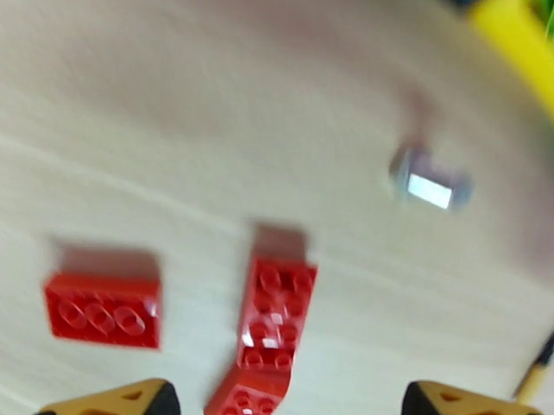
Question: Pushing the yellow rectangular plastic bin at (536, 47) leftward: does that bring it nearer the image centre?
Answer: yes

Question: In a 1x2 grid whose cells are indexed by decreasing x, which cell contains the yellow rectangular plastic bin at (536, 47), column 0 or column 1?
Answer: column 0

